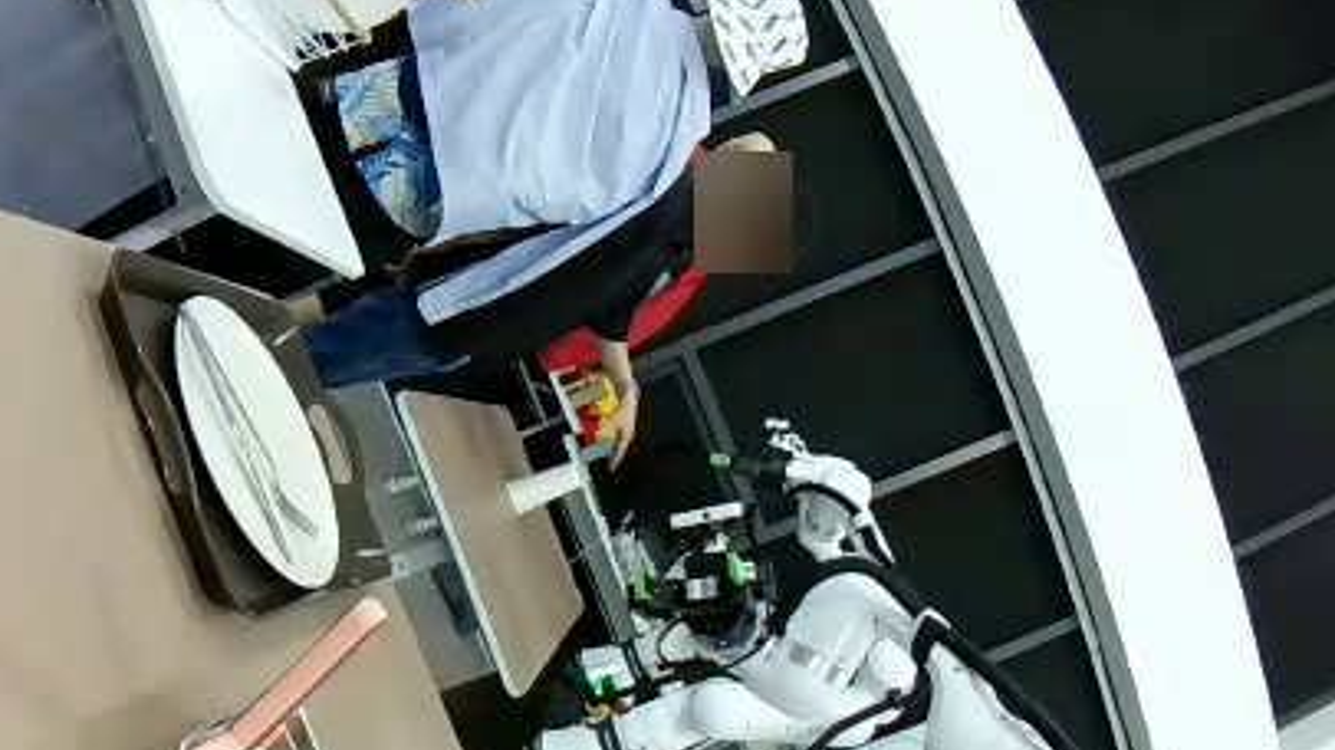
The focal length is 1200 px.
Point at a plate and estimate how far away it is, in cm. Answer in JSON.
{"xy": [208, 324], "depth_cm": 94.6}
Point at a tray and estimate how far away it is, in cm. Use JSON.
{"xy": [143, 294], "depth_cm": 87.8}
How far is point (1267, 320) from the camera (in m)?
3.789
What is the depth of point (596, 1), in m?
1.887
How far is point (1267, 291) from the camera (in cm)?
378.2
